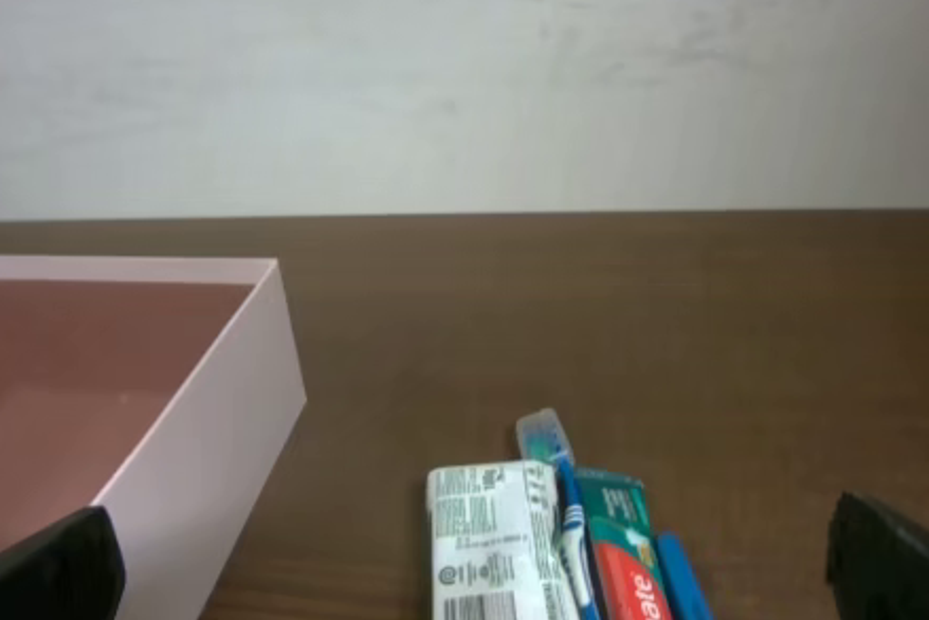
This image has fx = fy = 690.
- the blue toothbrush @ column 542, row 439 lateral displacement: Right by 46 mm.
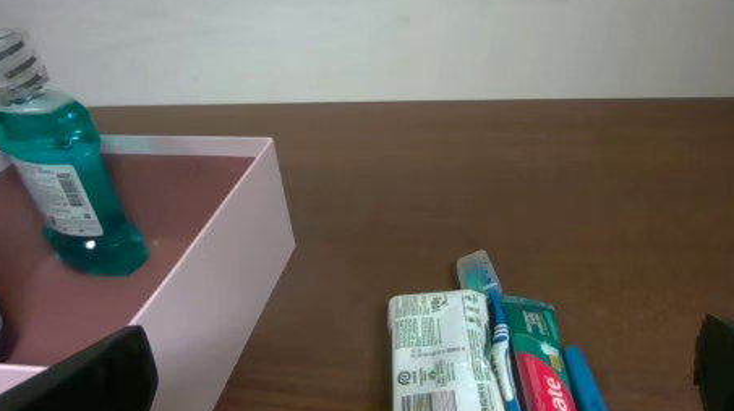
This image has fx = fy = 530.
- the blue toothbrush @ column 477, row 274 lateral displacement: Right by 46 mm.
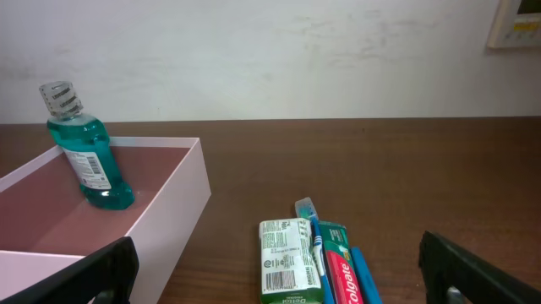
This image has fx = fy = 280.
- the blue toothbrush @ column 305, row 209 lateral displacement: Right by 46 mm.
